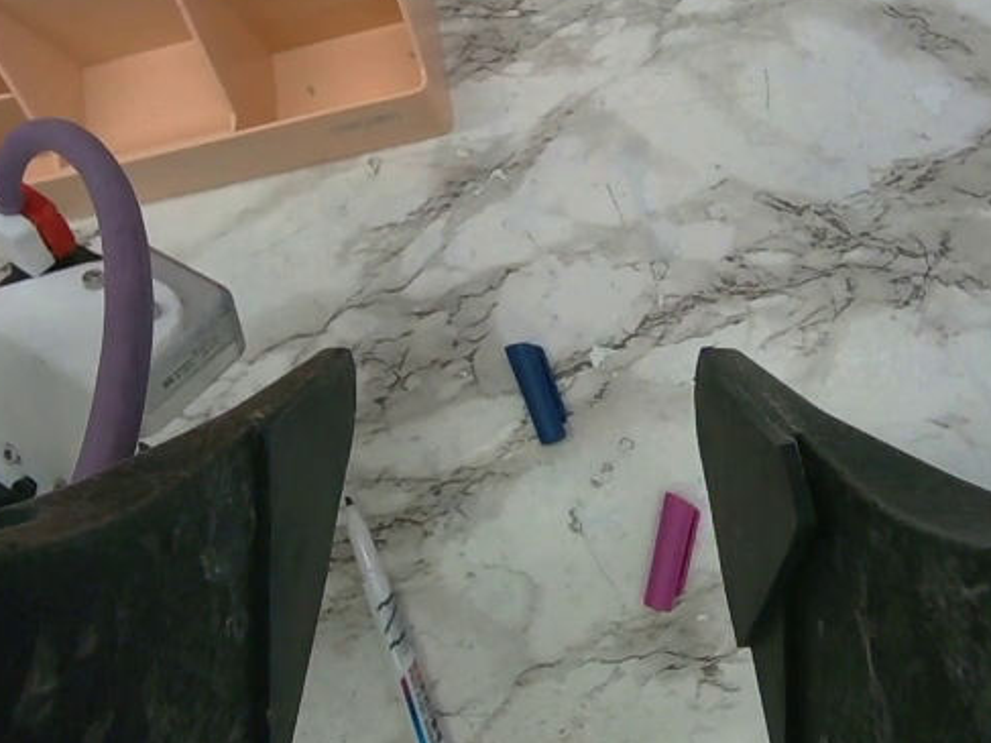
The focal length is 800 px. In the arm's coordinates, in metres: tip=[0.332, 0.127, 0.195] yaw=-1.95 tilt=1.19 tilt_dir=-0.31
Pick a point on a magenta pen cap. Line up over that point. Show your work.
Magenta pen cap: pixel (676, 528)
Where the gripper would land: (614, 445)
Gap right in the image ≈ 0.023 m
Gap up in the image ≈ -0.031 m
Image right, in the arm's axes = (cos(yaw), sin(yaw)) = (cos(-1.95), sin(-1.95)) = (-0.370, -0.929)
Image up, in the arm's axes = (-sin(yaw), cos(yaw)) = (0.929, -0.370)
Move = gap right · image right + gap up · image up = 0.023 · (-0.370, -0.929) + (-0.031) · (0.929, -0.370) = (-0.037, -0.010) m
New position = tip + move = (0.332, 0.127) + (-0.037, -0.010) = (0.295, 0.117) m
Length of the move = √((-0.037)² + (-0.010)²) = 0.038 m
Lined up already (within 0.02 m)? 0.038 ≥ 0.02, so no
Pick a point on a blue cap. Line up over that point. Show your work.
Blue cap: pixel (528, 359)
Where the gripper would land: (614, 445)
Gap right in the image ≈ -0.032 m
Gap up in the image ≈ 0.035 m
Image right, in the arm's axes = (cos(yaw), sin(yaw)) = (cos(-1.95), sin(-1.95)) = (-0.370, -0.929)
Image up, in the arm's axes = (-sin(yaw), cos(yaw)) = (0.929, -0.370)
Move = gap right · image right + gap up · image up = -0.032 · (-0.370, -0.929) + 0.035 · (0.929, -0.370) = (0.044, 0.017) m
New position = tip + move = (0.332, 0.127) + (0.044, 0.017) = (0.376, 0.144) m
Length of the move = √(0.044² + 0.017²) = 0.047 m
Lined up already (within 0.02 m)? 0.047 ≥ 0.02, so no
